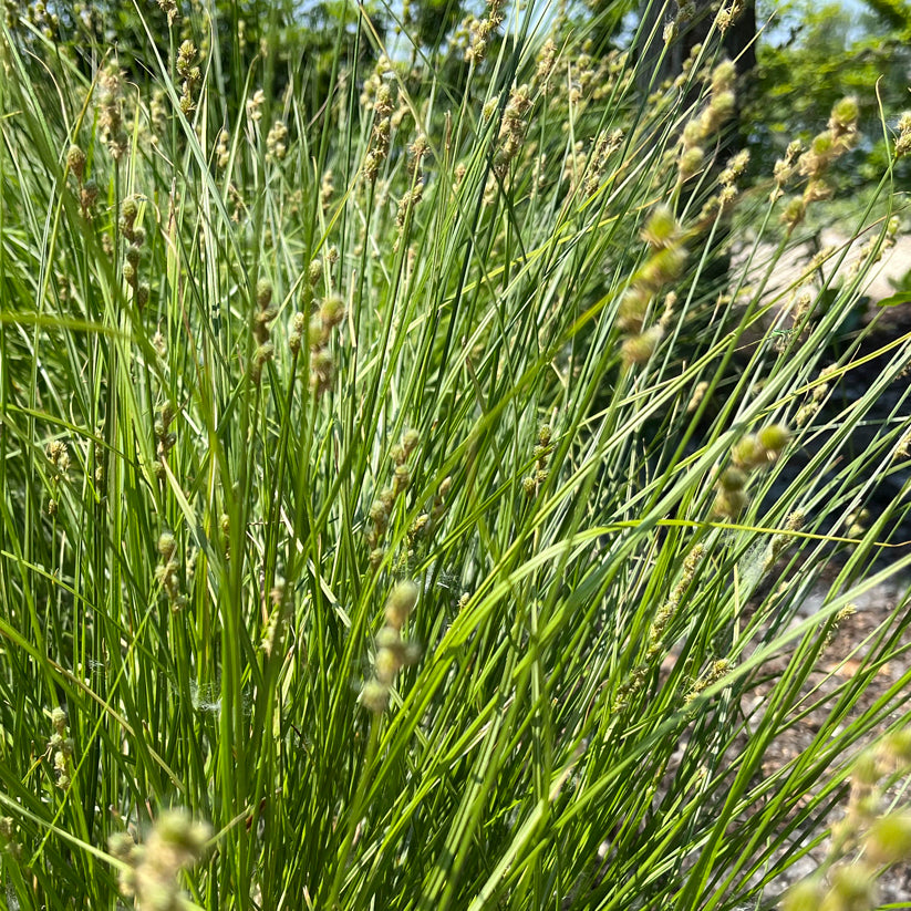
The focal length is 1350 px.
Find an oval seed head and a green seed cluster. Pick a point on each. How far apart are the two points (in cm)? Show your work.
Oval seed head: pixel (183, 832), depth ≈ 21.2 cm
Green seed cluster: pixel (651, 286), depth ≈ 25.6 cm
Offset across the image ≈ 12.1 cm
Depth offset = 25.6 - 21.2 = 4.4 cm
Distance = √(offset across the image² + depth offset²) = √(12.1² + 4.4²) = 12.9 cm
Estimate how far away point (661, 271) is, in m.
0.253
